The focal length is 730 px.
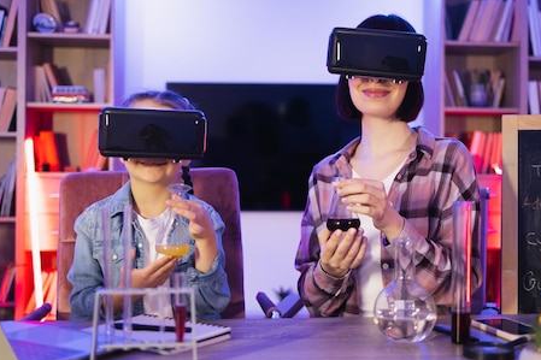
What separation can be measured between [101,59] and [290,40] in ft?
3.72

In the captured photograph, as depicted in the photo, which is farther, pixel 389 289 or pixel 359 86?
pixel 359 86

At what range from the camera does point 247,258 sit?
14.6 feet

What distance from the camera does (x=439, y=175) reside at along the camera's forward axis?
72.8 inches

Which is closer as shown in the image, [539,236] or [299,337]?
[299,337]

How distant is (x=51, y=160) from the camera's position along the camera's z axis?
4.17 m

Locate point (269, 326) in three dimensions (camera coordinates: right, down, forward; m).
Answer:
(0.00, 0.29, 1.45)

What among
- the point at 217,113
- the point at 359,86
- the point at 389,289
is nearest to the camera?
the point at 389,289

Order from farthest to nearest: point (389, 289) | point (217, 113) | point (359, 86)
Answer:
point (217, 113) > point (359, 86) > point (389, 289)

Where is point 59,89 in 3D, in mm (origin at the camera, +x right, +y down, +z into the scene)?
(-1168, -502, 4118)

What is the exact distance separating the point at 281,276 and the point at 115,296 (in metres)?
3.12

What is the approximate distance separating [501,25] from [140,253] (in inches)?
123

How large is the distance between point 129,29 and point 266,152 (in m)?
1.10

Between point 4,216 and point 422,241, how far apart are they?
10.2 feet

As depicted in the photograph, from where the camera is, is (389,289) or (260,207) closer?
(389,289)

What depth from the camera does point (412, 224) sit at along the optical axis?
1.83 metres

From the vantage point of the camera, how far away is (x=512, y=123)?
1.89 meters

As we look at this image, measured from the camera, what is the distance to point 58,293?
2013 mm

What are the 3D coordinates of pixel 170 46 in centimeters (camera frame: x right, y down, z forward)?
(-60, -80, 442)

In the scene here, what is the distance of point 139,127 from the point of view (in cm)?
135

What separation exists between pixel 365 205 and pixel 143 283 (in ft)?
1.49

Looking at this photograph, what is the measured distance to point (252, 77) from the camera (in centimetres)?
442

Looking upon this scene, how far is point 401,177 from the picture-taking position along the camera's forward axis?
1.86m
